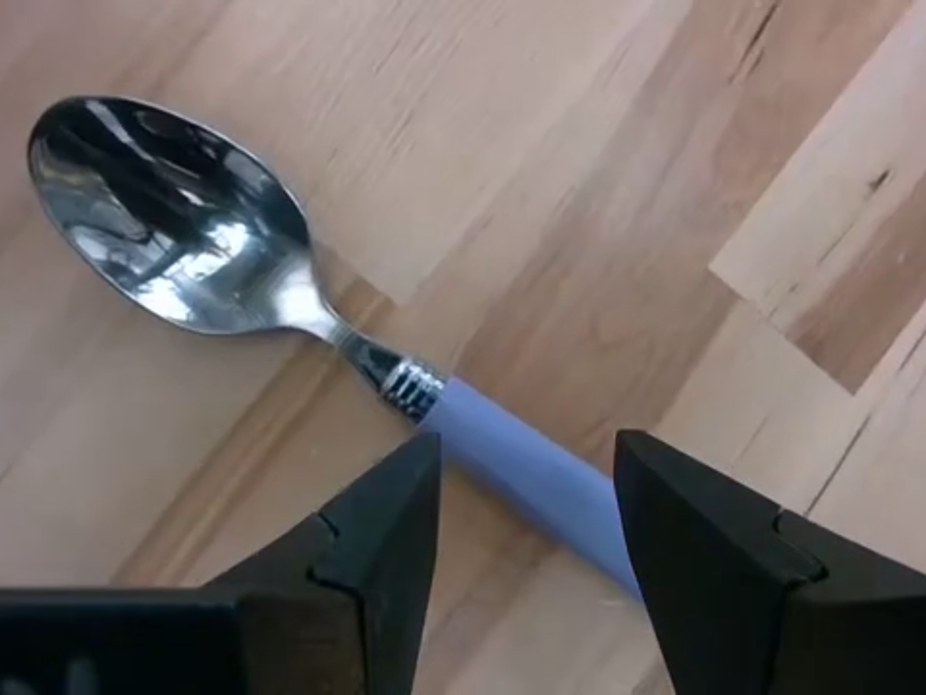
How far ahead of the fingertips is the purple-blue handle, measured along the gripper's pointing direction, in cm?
1.0 cm

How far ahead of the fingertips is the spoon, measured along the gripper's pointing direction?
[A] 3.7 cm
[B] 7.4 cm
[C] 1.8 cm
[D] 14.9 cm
[C] 1.8 cm

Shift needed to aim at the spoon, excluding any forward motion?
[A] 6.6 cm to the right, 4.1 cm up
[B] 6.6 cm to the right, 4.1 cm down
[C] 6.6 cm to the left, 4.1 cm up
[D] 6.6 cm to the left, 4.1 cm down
[C] 6.6 cm to the left, 4.1 cm up

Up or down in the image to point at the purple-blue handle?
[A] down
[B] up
[A] down

